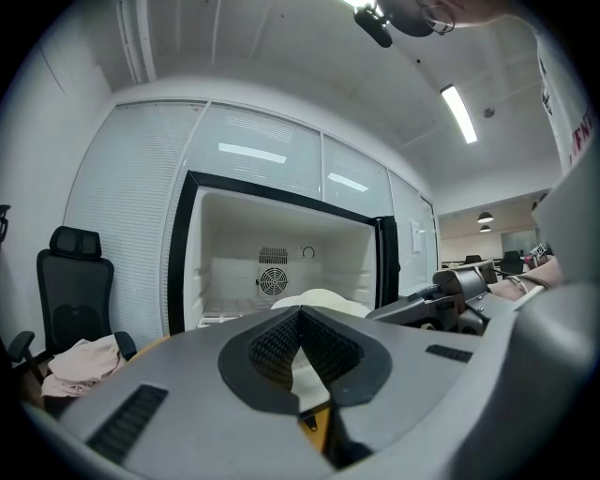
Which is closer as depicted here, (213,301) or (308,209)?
(308,209)

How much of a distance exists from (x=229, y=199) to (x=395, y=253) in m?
0.354

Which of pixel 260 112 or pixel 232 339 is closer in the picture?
pixel 232 339

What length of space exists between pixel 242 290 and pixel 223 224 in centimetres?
18.2

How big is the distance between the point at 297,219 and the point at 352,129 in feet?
6.304

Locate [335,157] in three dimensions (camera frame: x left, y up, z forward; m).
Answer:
(-0.347, 0.789, 1.240)

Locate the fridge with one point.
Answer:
(281, 235)

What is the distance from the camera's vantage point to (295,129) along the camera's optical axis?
110.4 centimetres

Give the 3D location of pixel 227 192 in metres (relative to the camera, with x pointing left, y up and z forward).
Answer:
(0.097, 0.062, 0.174)

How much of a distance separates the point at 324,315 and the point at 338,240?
34.0cm

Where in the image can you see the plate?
(323, 301)

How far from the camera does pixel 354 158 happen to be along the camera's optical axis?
1370mm

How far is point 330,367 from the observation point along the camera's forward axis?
0.228 feet

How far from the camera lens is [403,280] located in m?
1.489

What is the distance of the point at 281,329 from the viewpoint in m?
0.081

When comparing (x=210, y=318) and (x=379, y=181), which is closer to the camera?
(x=210, y=318)

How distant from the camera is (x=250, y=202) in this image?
192 mm

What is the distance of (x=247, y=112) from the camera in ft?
3.056

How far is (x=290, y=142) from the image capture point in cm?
105.4
